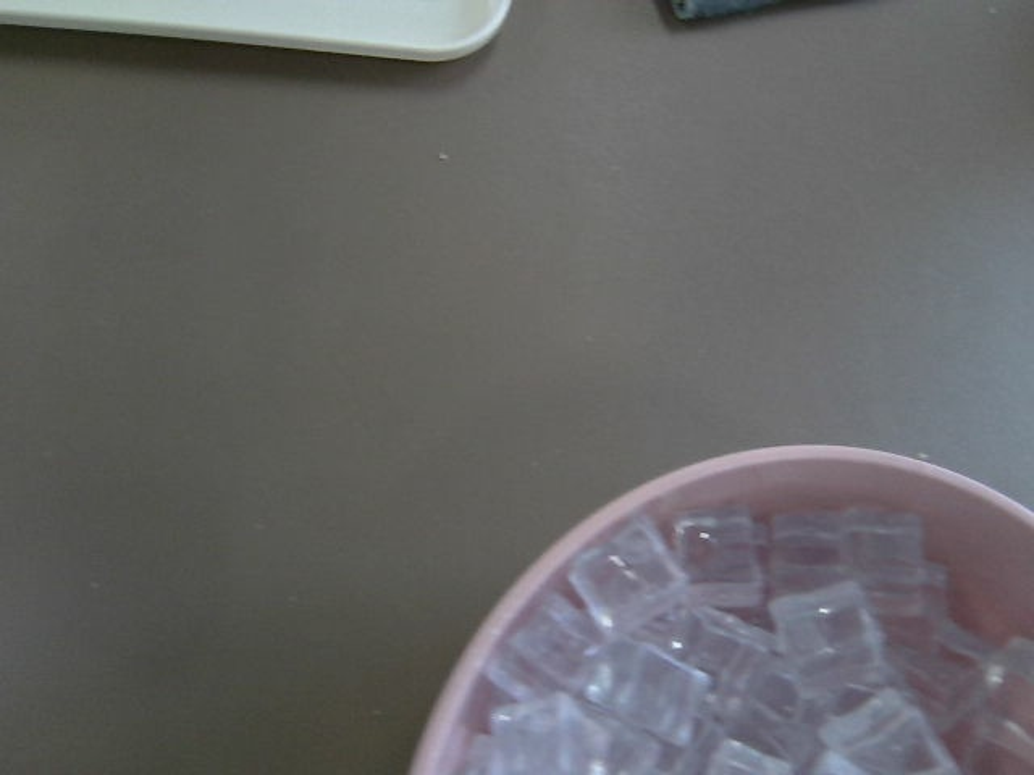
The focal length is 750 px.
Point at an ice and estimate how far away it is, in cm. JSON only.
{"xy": [630, 580], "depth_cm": 19.8}
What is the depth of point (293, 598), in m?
0.257
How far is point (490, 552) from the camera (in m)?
0.268
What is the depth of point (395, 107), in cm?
30.8
